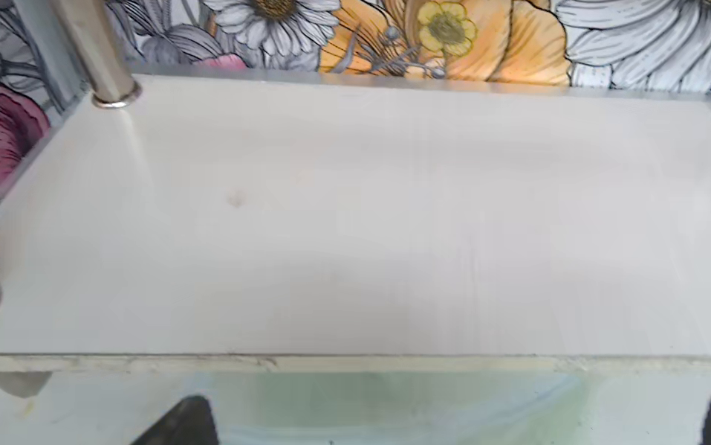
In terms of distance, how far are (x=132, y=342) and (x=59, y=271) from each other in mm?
62

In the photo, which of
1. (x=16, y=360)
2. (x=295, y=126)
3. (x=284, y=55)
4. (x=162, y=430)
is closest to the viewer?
(x=162, y=430)

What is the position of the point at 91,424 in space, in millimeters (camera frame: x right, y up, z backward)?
(-135, -97, -323)

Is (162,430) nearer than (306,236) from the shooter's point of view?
Yes

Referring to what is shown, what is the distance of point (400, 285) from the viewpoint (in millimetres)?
274

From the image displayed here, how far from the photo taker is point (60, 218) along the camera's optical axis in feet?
1.058

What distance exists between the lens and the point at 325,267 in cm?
28.6

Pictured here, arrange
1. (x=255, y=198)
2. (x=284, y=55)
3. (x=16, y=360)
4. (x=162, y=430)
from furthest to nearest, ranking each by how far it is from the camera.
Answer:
(x=284, y=55), (x=255, y=198), (x=16, y=360), (x=162, y=430)

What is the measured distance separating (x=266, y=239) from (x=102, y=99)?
6.79 inches

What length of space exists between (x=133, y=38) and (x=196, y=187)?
30.0 cm

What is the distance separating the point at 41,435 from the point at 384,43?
376 mm

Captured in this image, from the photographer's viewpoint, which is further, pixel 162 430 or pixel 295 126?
pixel 295 126

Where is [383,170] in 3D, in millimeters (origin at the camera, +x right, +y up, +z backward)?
(20, 32, -327)

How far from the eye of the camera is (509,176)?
1.029ft

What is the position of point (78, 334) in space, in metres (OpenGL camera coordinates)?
(-0.124, -0.046, -0.278)

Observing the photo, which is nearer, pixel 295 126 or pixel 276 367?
pixel 276 367

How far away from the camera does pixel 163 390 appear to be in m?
0.328

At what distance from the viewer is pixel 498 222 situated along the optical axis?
29.3 centimetres

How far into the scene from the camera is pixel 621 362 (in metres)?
0.239

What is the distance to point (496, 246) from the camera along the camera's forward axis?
0.926 feet

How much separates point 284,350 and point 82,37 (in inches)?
9.04

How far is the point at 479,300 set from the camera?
0.868ft

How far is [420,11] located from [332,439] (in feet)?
1.150
